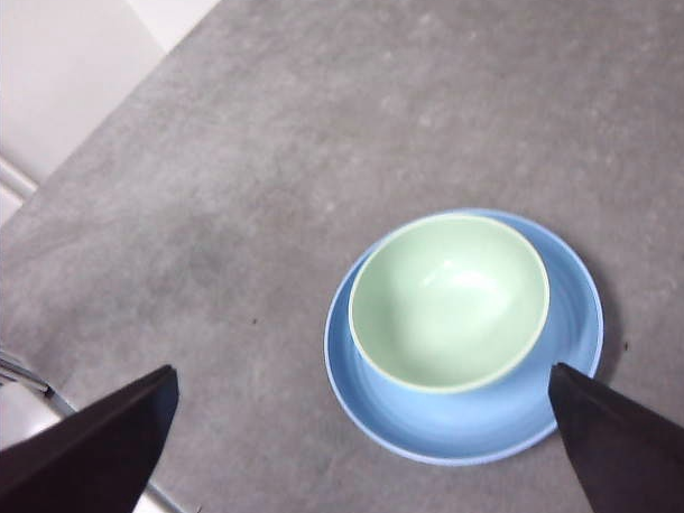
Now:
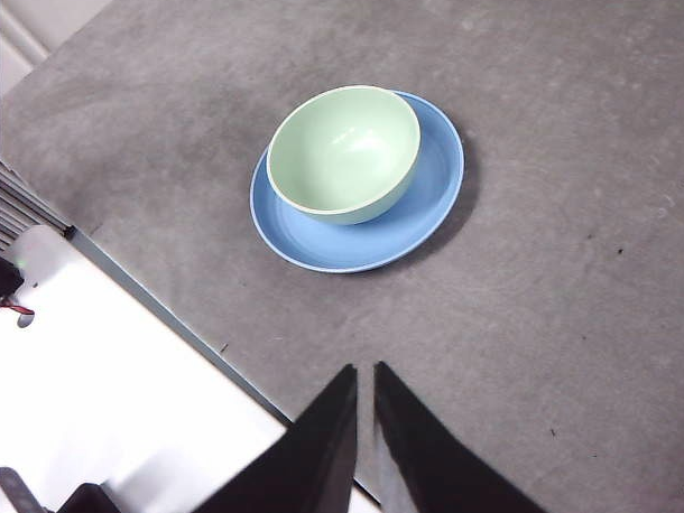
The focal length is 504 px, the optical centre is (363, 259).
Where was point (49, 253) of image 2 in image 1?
[19, 414]
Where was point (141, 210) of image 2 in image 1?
[110, 355]
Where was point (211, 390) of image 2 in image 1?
out of view
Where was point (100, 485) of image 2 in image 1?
out of view
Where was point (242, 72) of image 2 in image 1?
[208, 196]
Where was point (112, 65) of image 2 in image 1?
[83, 205]
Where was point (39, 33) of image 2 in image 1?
[31, 172]
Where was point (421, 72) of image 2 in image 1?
[384, 173]
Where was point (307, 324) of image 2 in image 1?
[287, 474]
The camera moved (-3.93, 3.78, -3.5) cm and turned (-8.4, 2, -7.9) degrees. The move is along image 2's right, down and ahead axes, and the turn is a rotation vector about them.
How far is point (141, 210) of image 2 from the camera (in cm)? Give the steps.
In image 1: (110, 355)
Lens distortion: small
Corrected for the turn = (110, 355) rotated by (8.4, -2, 7.9) degrees = (85, 244)
Shift in x = 85 - 141 = -56 px
Pixels from centre = 85 - 363 = -278 px
Depth = (focal length · move right - pixels from centre · move ahead) / shift = (504 · (-3.93) - (-278) · (-3.5)) / (-56) = (-1980.72 - 973) / (-56) = -2953.72 / (-56) = 52.7 cm
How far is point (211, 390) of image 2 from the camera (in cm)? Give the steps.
In image 1: out of view, so can't triangulate
Depth ≈ 41.3 cm
